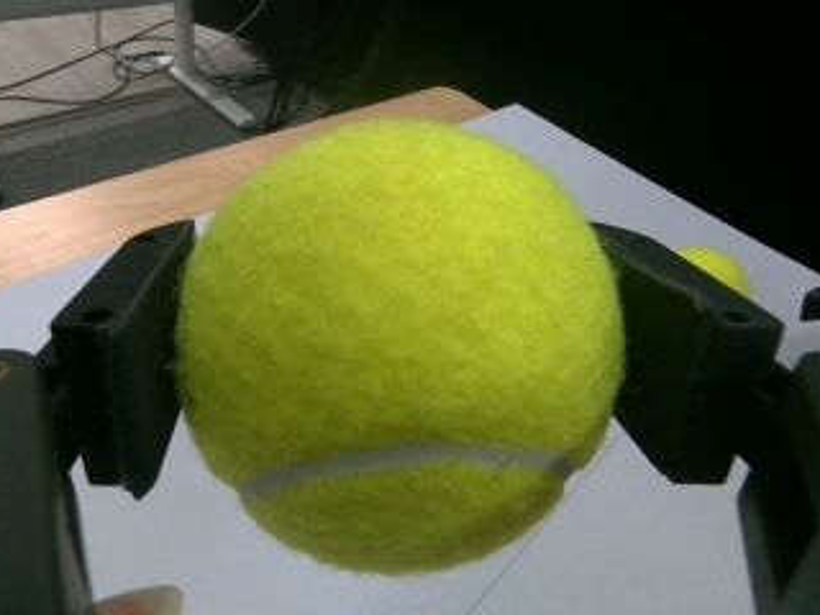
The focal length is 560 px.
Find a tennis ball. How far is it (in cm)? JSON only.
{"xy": [403, 342], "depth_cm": 5.2}
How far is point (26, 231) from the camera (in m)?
0.400
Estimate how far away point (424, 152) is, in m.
0.061
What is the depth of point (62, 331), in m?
0.070
